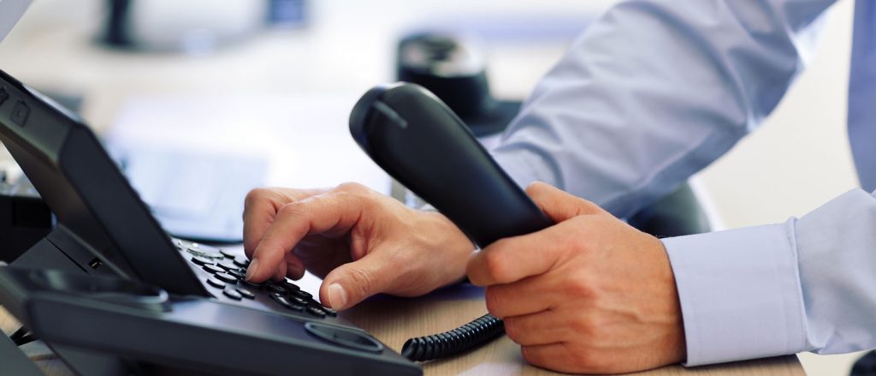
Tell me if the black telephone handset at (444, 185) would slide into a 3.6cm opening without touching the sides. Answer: no
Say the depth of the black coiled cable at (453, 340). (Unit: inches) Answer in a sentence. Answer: The distance between the lens and the black coiled cable at (453, 340) is 41.2in.
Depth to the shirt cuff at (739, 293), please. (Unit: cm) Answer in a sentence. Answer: In this image, the depth of the shirt cuff at (739, 293) is roughly 104.2cm.
